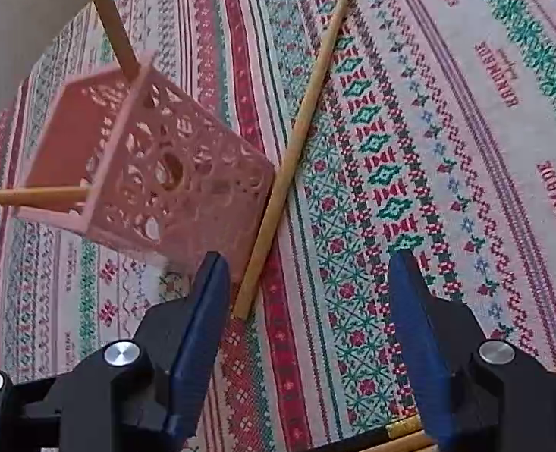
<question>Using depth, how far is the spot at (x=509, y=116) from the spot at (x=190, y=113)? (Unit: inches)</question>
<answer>~5.6 in</answer>
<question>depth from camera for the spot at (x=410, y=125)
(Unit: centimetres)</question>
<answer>~21.1 cm</answer>
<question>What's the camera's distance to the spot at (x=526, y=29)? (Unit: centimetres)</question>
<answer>~18.9 cm</answer>
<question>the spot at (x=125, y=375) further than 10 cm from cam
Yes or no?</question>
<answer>no</answer>
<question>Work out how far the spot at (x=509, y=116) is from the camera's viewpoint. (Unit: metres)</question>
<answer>~0.184 m</answer>
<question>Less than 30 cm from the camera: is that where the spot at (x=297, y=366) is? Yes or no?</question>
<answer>yes</answer>
